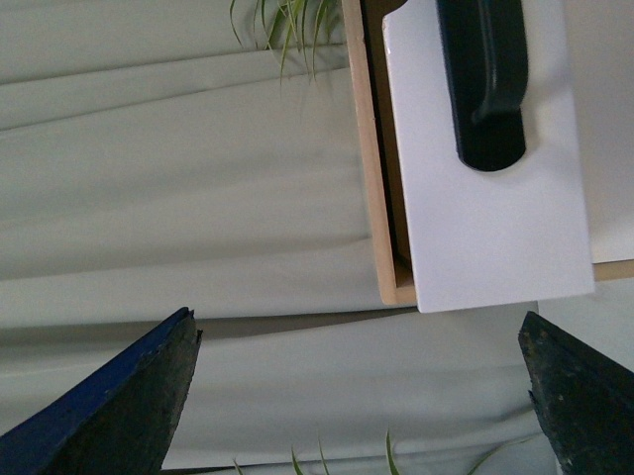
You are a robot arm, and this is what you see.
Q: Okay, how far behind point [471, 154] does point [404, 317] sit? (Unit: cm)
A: ~34.7 cm
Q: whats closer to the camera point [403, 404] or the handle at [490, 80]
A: the handle at [490, 80]
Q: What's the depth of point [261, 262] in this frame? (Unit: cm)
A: ~55.4 cm
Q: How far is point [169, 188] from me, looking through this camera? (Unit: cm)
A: ~56.7 cm
